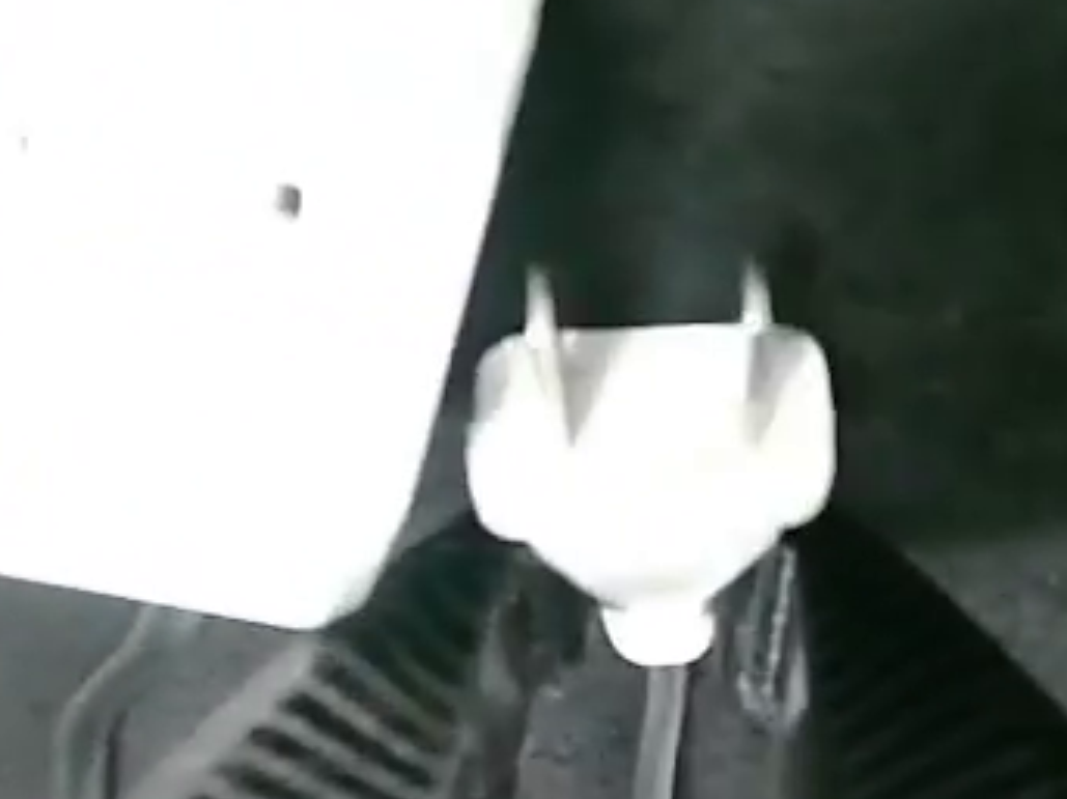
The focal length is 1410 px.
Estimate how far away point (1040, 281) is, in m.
0.099
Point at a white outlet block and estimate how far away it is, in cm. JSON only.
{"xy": [172, 60], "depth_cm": 6.8}
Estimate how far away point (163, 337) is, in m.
0.081
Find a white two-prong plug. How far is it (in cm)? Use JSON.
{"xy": [648, 458], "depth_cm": 10.4}
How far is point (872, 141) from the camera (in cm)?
9.0
